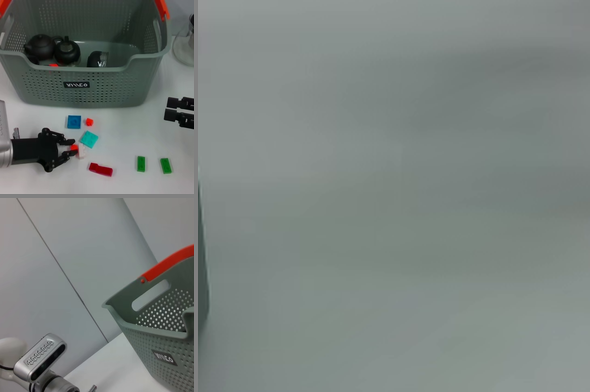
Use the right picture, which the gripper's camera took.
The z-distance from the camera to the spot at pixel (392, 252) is 38.3cm.
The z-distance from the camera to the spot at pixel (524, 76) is 52.6cm.
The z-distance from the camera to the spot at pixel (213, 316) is 35.1cm.
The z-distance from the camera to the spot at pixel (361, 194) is 42.4cm.
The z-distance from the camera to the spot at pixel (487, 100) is 50.3cm.
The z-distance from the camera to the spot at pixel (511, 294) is 35.5cm.
